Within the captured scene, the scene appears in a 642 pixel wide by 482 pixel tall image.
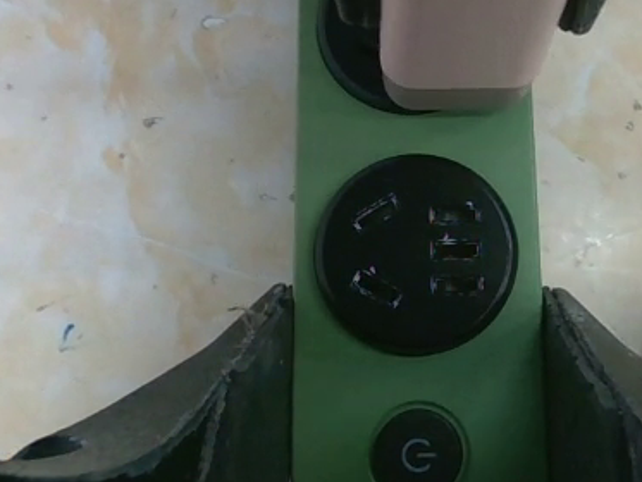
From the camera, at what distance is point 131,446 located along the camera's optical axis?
7.9 cm

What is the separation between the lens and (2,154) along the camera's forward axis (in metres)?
0.194

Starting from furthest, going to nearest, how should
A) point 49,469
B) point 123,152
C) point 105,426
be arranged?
point 123,152
point 105,426
point 49,469

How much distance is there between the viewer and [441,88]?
4.62 inches

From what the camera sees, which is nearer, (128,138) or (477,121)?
(477,121)

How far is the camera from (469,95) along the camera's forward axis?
120mm

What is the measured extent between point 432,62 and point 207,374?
0.055m

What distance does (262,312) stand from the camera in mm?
133

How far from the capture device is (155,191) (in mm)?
185

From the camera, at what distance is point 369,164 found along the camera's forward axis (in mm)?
133

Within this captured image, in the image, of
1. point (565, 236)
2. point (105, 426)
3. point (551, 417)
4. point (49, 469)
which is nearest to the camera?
point (49, 469)

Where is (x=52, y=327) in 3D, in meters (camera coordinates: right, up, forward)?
(-0.061, -0.020, 0.181)

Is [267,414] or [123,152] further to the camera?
[123,152]

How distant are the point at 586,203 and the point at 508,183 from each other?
0.151 ft

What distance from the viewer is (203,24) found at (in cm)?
19.3

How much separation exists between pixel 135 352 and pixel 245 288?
0.028 m

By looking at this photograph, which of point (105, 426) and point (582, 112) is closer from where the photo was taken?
point (105, 426)

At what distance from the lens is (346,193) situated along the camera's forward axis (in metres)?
0.128

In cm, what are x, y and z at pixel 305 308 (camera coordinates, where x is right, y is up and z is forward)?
(-0.2, -1.2, 13.1)

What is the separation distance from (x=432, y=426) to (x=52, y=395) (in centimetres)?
9.5

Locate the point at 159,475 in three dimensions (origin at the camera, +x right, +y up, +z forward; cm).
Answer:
(-1.4, -2.0, 6.7)

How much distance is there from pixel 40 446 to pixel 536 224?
3.35 inches

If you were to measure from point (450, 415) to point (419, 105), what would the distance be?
0.174ft
